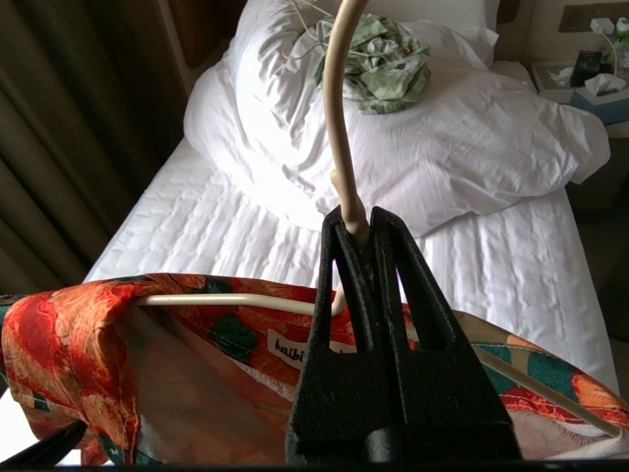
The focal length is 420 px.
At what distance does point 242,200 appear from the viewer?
117.5 cm

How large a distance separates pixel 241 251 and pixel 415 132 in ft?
1.638

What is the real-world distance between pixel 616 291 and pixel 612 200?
0.466m

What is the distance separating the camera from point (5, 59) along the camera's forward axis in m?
1.487

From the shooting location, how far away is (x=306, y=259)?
1007 mm

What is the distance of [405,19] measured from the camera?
1295 millimetres

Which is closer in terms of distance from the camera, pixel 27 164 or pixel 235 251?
pixel 235 251

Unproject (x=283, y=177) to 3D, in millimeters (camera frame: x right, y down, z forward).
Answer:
(-75, -142, 1018)

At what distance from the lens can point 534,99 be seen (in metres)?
0.985

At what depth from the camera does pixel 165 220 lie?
1158 mm

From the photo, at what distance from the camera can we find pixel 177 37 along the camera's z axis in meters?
1.420

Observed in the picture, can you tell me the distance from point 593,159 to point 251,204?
0.876m

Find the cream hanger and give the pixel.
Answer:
(343, 158)

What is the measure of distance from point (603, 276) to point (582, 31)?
88.1 cm

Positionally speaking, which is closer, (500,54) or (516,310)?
(516,310)

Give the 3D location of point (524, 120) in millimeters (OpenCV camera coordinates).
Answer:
(481, -266, 940)

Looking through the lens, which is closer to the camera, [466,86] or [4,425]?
[4,425]

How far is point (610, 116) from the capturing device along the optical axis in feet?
4.263
